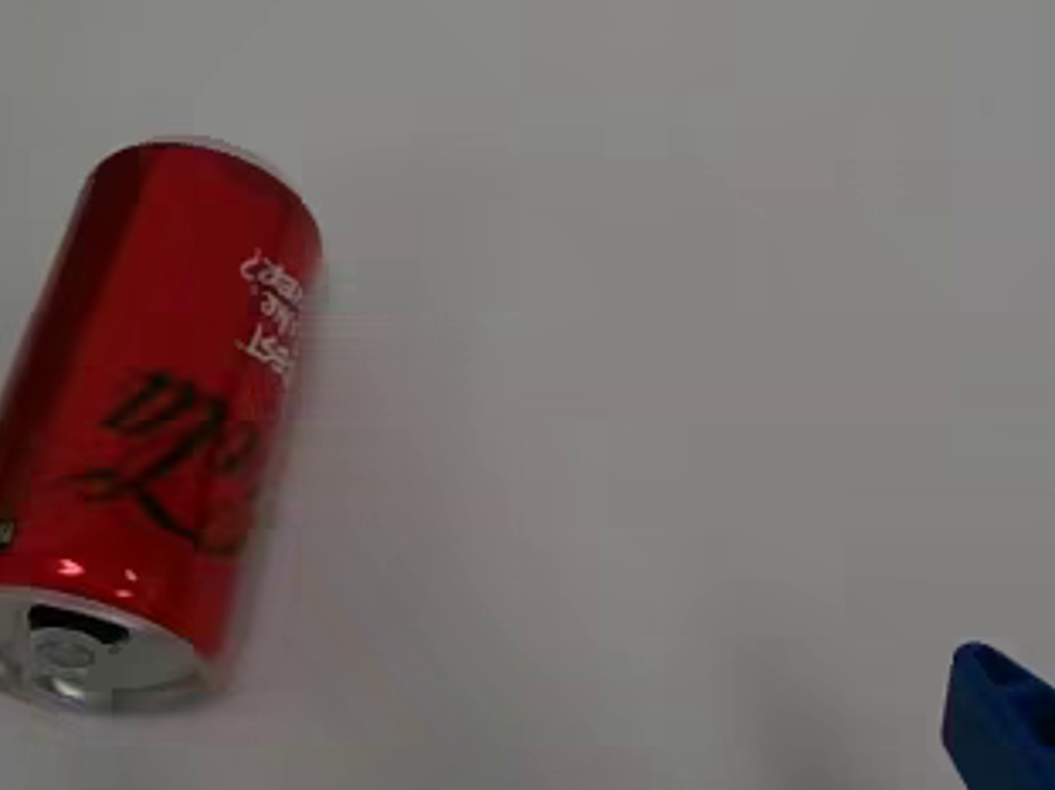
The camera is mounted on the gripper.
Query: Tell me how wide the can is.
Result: 52 millimeters.
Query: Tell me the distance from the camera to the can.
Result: 230 millimeters.
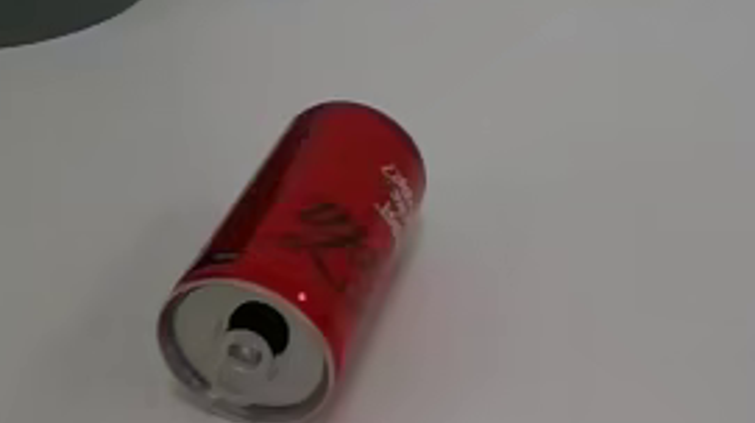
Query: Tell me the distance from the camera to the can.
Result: 299 millimeters.
